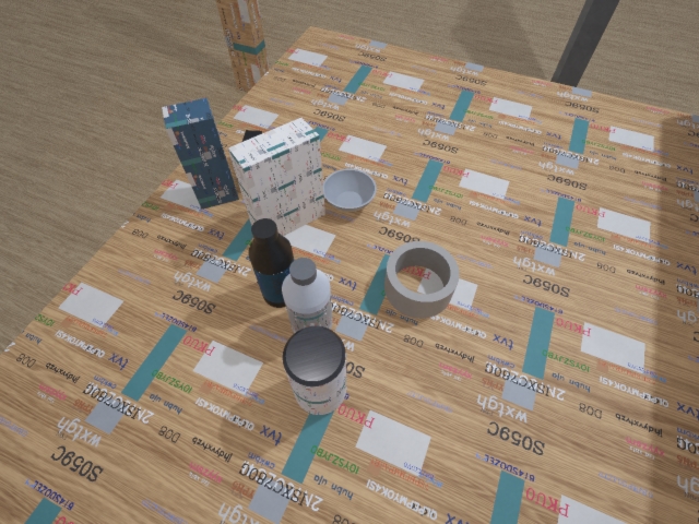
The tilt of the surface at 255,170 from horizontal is 89°.
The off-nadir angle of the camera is 34°.
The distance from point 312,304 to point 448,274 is 20.9 cm.
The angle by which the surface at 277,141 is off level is 0°.
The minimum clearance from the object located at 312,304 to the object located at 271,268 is 1.1 cm.
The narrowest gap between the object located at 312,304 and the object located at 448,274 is 8.4 cm.
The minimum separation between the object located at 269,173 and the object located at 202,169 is 6.4 cm.
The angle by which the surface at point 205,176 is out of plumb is 0°.
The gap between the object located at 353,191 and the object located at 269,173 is 0.5 cm.
